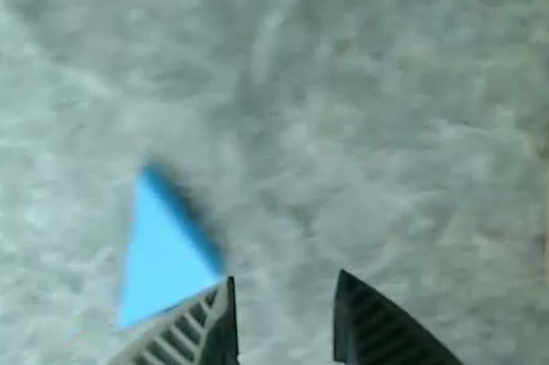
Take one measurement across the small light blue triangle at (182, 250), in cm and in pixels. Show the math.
Actual span ~ 2.5 cm
Endpoints: (127, 244), (223, 256)
Span in pixels = sqrt((223 - 127)**2 + (256 - 244)**2) = 97 px
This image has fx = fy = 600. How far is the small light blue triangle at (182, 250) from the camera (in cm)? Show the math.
Distance from the camera = focal length * actual span / span in pixels = 600 * 2.5 / 97 = 15.5 cm
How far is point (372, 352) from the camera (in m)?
0.105
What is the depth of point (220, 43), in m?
0.135
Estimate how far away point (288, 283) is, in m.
0.166
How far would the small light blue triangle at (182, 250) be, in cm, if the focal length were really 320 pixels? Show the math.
Distance from the camera = focal length * actual span / span in pixels = 320 * 2.5 / 97 = 8.2 cm
